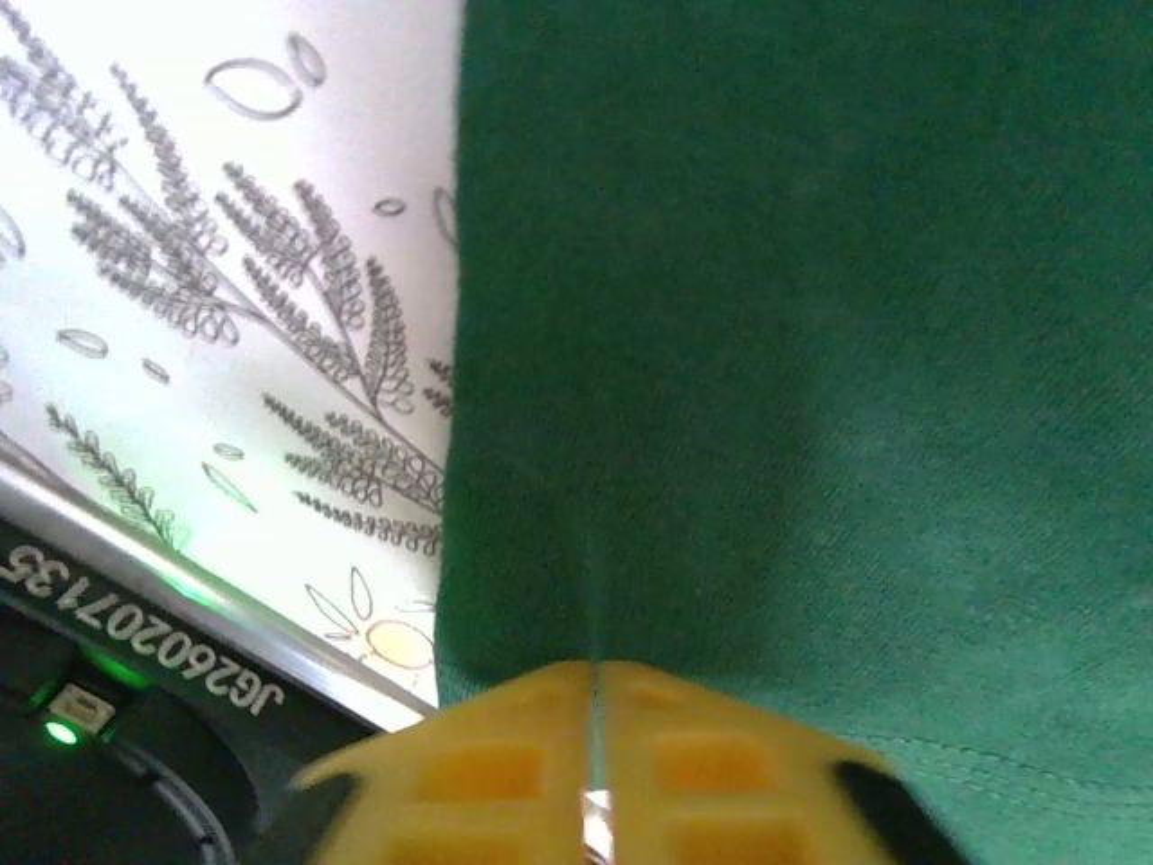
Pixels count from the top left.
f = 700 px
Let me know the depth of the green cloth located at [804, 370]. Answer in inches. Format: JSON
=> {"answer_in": 2.8}
